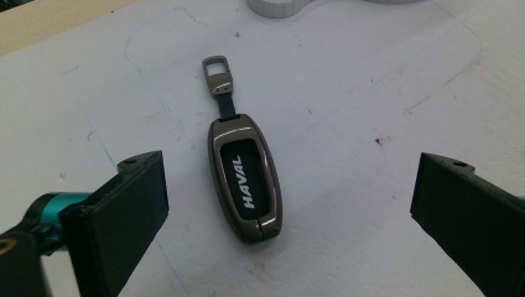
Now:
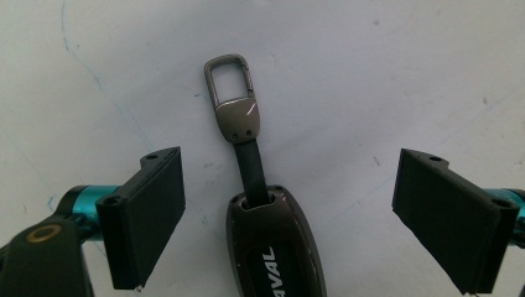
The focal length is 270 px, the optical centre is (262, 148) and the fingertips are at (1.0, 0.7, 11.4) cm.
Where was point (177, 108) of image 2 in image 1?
[184, 83]
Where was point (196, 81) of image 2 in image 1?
[197, 69]
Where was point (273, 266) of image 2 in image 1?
[239, 168]
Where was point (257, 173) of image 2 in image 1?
[230, 109]
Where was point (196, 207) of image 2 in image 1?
[188, 138]
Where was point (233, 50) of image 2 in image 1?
[220, 55]
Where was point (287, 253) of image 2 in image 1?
[248, 149]
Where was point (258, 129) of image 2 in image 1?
[232, 91]
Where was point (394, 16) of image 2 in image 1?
[310, 43]
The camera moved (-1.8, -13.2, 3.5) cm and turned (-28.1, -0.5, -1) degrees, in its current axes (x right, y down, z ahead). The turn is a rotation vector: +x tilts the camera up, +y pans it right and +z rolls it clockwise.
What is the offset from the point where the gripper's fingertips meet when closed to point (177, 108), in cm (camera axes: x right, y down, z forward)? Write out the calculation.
In image 1: (184, 83)
Lens distortion: small
Corrected for the turn = (184, 83) rotated by (28.1, 0.5, 1) degrees = (166, -94)
Shift in y = -94 − 108 = -202 px
Pixels from centre = -94 − 148 = -242 px
Depth = (focal length × move down − pixels from centre × move ahead) ÷ shift = (270 × (-13.2) − (-242) × 3.5) ÷ (-202) = (-3564 − (-847)) ÷ (-202) = -2717 ÷ (-202) = 13.5 cm
Right of the camera = (x − centre x) × depth ÷ focal length = (177 − 262) × 13.5 ÷ 270 = -4.2 cm
Down from the camera = (y − centre y) × depth ÷ focal length = (108 − 148) × 13.5 ÷ 270 = -2.0 cm
From the fingertips = (right, down, depth) − fingertips = (-4.2, -2.0, 13.5) − (1.0, 0.7, 11.4) = (-5.2, -2.7, 2.1) cm
Between the fingers? no
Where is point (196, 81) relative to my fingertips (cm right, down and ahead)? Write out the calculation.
In image 1: (197, 69)
Lens distortion: small
Corrected for the turn = (197, 69) rotated by (28.1, 0.5, 1) degrees = (181, -118)
Shift in y = -118 − 81 = -199 px
Pixels from centre = -118 − 148 = -266 px
Depth = (focal length × move down − pixels from centre × move ahead) ÷ shift = (270 × (-13.2) − (-266) × 3.5) ÷ (-199) = (-3564 − (-931)) ÷ (-199) = -2633 ÷ (-199) = 13.2 cm
Right of the camera = (x − centre x) × depth ÷ focal length = (196 − 262) × 13.2 ÷ 270 = -3.2 cm
Down from the camera = (y − centre y) × depth ÷ focal length = (81 − 148) × 13.2 ÷ 270 = -3.3 cm
From the fingertips = (right, down, depth) − fingertips = (-3.2, -3.3, 13.2) − (1.0, 0.7, 11.4) = (-4.2, -4.0, 1.8) cm
Between the fingers? no
